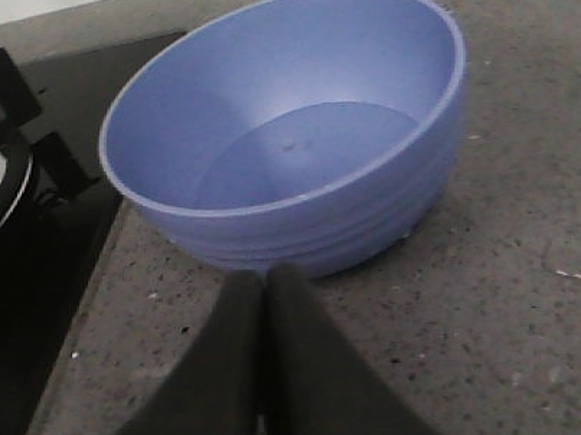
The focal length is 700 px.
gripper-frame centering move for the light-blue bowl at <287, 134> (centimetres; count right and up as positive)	[1, -6]
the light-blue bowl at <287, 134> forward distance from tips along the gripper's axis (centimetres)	23
